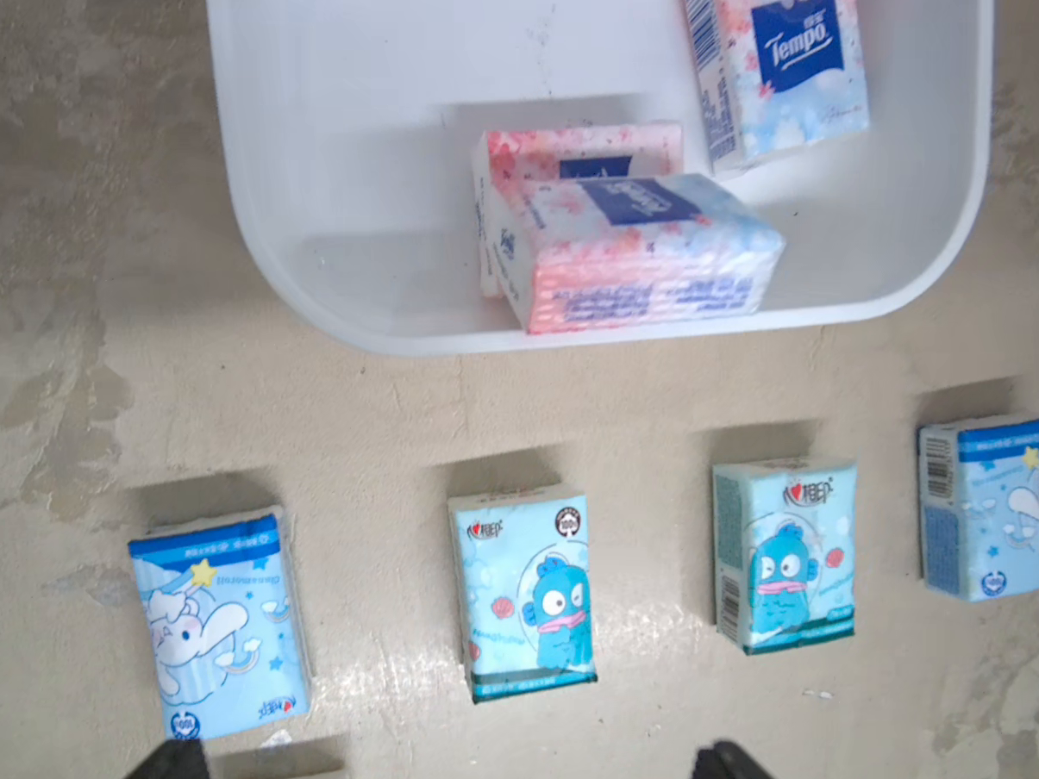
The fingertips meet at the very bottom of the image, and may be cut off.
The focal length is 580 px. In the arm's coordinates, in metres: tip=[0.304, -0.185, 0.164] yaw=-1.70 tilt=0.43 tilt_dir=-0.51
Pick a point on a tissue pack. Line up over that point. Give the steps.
Tissue pack: pixel (783, 505)
Spot straight below the gripper: (395, 545)
Error right in the image ≈ 0.153 m
Error up in the image ≈ 0.016 m
Image right, in the arm's axes = (cos(yaw), sin(yaw)) = (cos(-1.70), sin(-1.70)) = (-0.129, -0.992)
Image up, in the arm's axes = (-sin(yaw), cos(yaw)) = (0.992, -0.129)
Move = error right * image right + error up * image up = 0.153 * (-0.129, -0.992) + 0.016 * (0.992, -0.129) = (-0.004, -0.154) m
Goal = tip + move = (0.304, -0.185) + (-0.004, -0.154) = (0.300, -0.339) m
Distance to move = sqrt((-0.004)^2 + (-0.154)^2) = 0.154 m
Lined up before the move (within 0.02 m)? 0.154 >= 0.02, so no
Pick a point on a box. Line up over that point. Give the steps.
Box: pixel (995, 465)
Spot straight below the gripper: (395, 545)
Error right in the image ≈ 0.257 m
Error up in the image ≈ 0.027 m
Image right, in the arm's axes = (cos(yaw), sin(yaw)) = (cos(-1.70), sin(-1.70)) = (-0.129, -0.992)
Image up, in the arm's axes = (-sin(yaw), cos(yaw)) = (0.992, -0.129)
Move = error right * image right + error up * image up = 0.257 * (-0.129, -0.992) + 0.027 * (0.992, -0.129) = (-0.006, -0.258) m
Goal = tip + move = (0.304, -0.185) + (-0.006, -0.258) = (0.298, -0.443) m
Distance to move = sqrt((-0.006)^2 + (-0.258)^2) = 0.258 m
Lined up before the move (within 0.02 m)? 0.258 >= 0.02, so no
